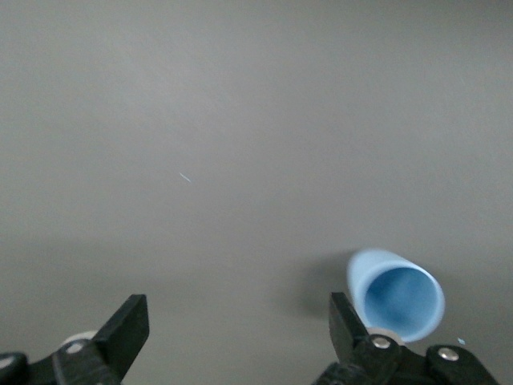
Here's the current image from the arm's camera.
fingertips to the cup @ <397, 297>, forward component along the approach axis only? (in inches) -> ~7 inches
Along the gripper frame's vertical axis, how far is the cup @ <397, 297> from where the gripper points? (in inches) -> 3 inches down
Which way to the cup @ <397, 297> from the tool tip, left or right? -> Right
